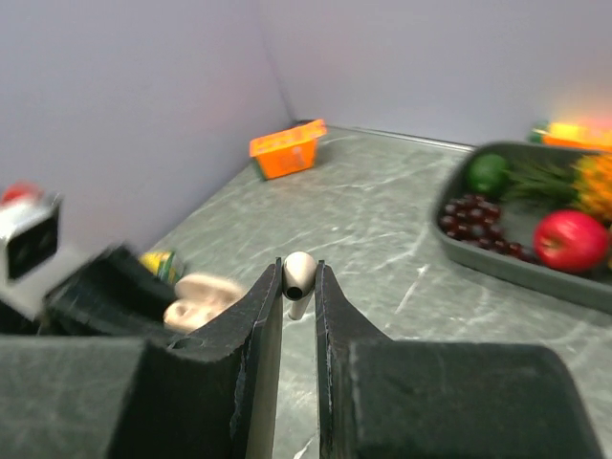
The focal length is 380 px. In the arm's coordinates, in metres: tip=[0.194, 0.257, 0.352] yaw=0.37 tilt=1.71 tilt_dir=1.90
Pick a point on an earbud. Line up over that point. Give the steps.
Earbud: at (300, 265)
Spot straight below the gripper: (299, 274)
Offset right in the image ≈ 0.004 m
Offset up in the image ≈ -0.006 m (measured parallel to the ground, though from here the point appears above the landing spot)
Image right, in the arm's axes = (cos(yaw), sin(yaw)) = (cos(0.37), sin(0.37)) = (0.932, 0.362)
Image up, in the arm's axes = (-sin(yaw), cos(yaw)) = (-0.362, 0.932)
Move = offset right · image right + offset up · image up = 0.004 · (0.932, 0.362) + (-0.006) · (-0.362, 0.932) = (0.006, -0.004) m
Target = tip + move = (0.194, 0.257) + (0.006, -0.004) = (0.200, 0.253) m
Distance to move = √(0.006² + (-0.004)²) = 0.007 m
Already lined up (within 0.02 m)? 0.007 < 0.02, so yes
